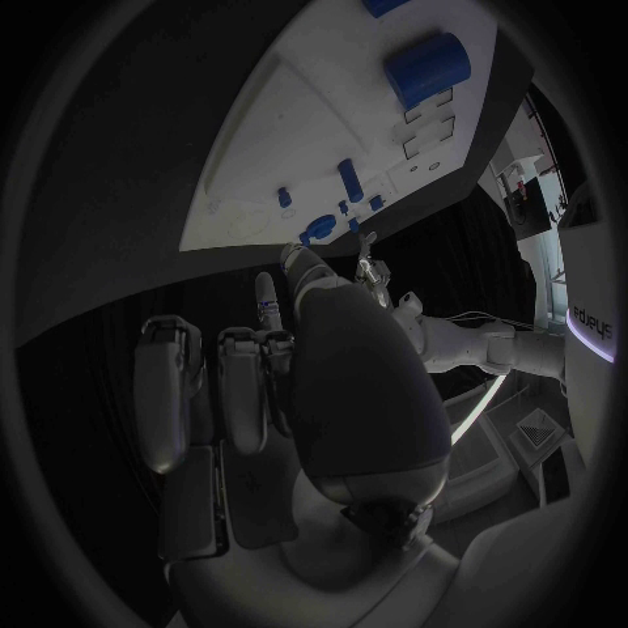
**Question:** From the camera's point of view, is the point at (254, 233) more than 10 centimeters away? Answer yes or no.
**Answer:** yes

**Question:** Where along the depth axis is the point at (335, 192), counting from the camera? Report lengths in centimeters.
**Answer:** about 24.7 centimeters

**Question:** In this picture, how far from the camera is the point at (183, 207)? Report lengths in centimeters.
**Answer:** about 14.8 centimeters

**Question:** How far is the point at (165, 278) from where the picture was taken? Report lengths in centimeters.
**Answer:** about 24.8 centimeters

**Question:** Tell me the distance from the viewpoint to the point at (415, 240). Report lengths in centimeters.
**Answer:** about 102.7 centimeters

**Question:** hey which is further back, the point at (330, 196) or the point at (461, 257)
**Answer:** the point at (461, 257)

